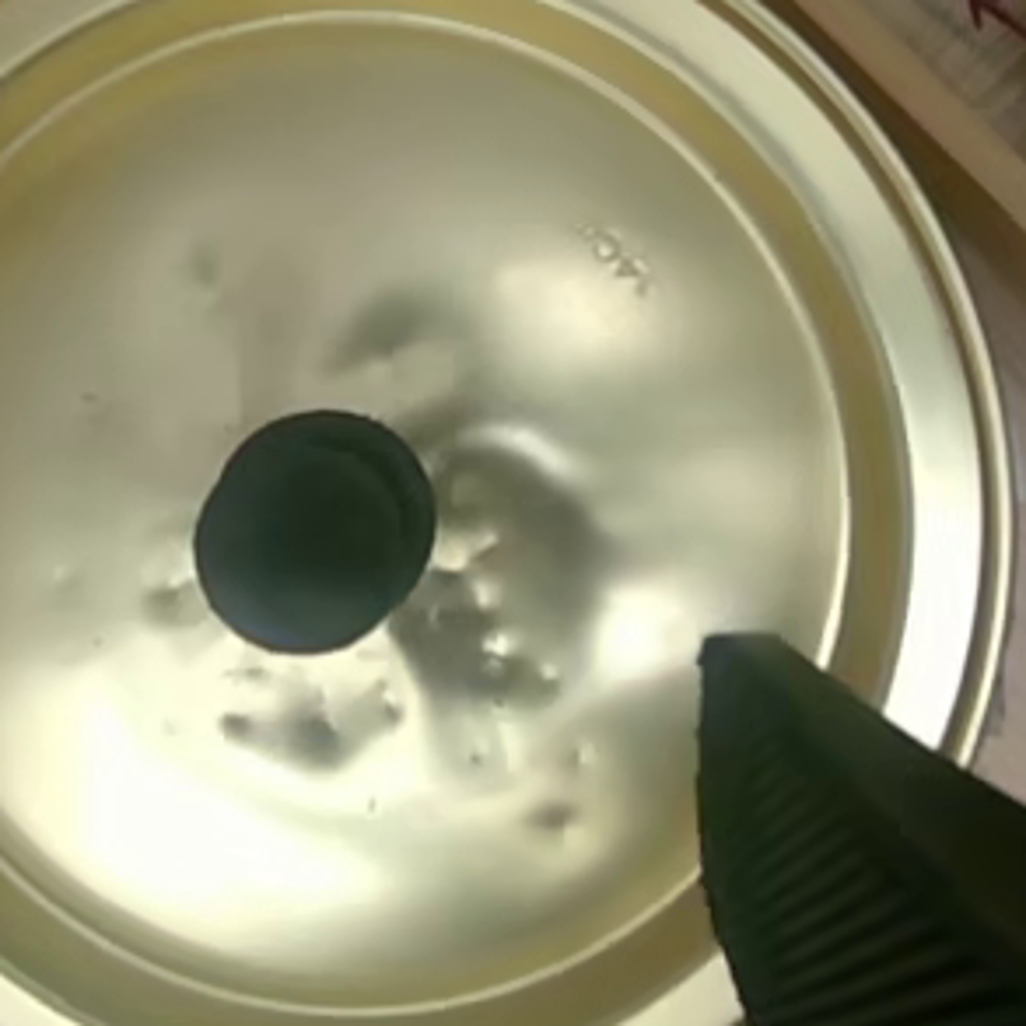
the gold lid at (x=376, y=211) distance from the black knob at (x=320, y=534) = 4.8 centimetres
width across the black knob at (x=320, y=534) = 3.1 centimetres
more distant of the gold lid at (x=376, y=211) / the black knob at (x=320, y=534) = the gold lid
